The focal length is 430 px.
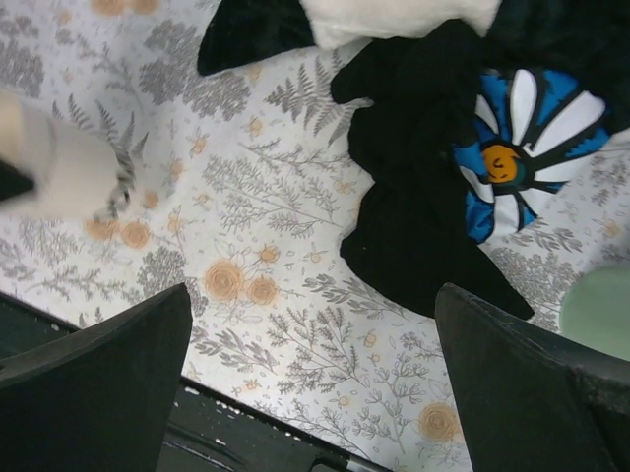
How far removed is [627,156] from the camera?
419 millimetres

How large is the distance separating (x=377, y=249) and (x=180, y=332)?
0.282 meters

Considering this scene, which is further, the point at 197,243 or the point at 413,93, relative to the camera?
the point at 197,243

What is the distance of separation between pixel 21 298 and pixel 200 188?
0.229 metres

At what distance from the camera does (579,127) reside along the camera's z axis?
0.336 m

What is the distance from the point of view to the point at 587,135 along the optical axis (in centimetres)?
34.0

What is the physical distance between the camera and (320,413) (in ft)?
1.413

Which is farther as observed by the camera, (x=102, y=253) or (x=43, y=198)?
(x=102, y=253)

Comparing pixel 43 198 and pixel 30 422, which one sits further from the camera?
pixel 43 198

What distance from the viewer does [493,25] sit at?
12.53 inches

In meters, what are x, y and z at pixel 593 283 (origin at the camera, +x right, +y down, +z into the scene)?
(0.263, 0.045, 0.399)

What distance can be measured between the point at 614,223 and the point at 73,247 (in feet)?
1.824

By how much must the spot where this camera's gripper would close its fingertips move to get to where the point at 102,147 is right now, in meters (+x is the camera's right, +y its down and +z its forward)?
(-0.162, -0.088, 0.177)

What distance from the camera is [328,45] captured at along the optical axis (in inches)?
15.47

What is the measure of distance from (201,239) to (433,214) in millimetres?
234

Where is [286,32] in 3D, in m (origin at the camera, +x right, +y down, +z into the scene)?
(-0.026, -0.186, 0.390)

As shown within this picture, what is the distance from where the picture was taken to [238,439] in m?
0.434

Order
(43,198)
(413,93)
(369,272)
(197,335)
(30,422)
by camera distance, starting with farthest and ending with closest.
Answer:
(197,335), (369,272), (413,93), (43,198), (30,422)

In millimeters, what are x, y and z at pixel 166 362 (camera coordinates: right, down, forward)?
(-44, 38, 125)

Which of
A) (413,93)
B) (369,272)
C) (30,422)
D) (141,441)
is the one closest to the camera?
(30,422)

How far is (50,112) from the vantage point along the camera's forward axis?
45.6cm

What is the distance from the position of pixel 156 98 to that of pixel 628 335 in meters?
0.481

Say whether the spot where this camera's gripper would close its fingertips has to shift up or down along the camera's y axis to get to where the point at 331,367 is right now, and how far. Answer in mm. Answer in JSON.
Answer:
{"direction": "down", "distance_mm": 114}

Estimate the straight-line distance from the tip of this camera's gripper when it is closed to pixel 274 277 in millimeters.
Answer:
292

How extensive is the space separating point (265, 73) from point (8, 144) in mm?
243

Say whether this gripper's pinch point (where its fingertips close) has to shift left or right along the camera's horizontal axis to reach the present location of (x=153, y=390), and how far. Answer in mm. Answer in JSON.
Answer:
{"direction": "left", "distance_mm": 43}

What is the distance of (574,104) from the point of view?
0.328 metres
